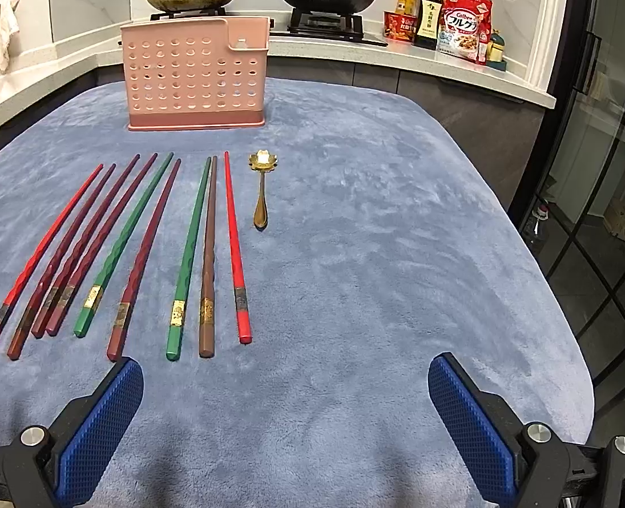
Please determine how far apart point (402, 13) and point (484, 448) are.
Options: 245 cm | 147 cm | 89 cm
147 cm
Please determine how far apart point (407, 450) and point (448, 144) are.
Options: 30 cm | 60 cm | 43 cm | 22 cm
43 cm
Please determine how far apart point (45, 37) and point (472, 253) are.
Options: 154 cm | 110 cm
110 cm
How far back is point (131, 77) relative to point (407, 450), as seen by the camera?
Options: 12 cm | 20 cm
20 cm
